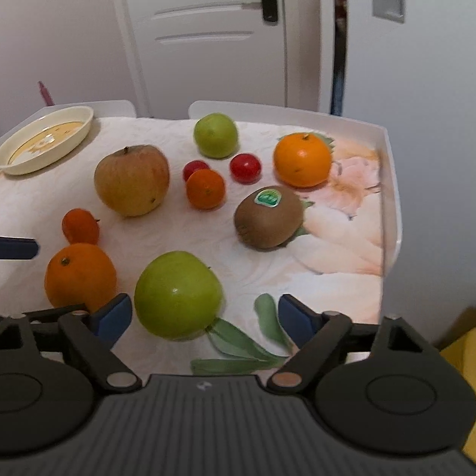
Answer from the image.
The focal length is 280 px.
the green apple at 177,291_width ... 5.3cm
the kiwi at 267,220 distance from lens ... 20.4cm
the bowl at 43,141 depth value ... 44.4cm
